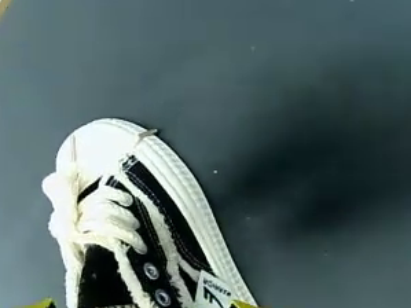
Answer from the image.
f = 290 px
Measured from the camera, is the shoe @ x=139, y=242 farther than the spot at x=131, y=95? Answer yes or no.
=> no
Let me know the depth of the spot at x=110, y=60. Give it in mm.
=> Around 258 millimetres.
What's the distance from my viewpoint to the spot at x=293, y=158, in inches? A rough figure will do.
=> About 8 inches.
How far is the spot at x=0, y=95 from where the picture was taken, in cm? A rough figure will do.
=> Close to 34 centimetres.
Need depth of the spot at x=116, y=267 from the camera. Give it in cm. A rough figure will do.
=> Its depth is about 15 centimetres.
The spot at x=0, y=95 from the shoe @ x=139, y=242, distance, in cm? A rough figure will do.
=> 34 centimetres
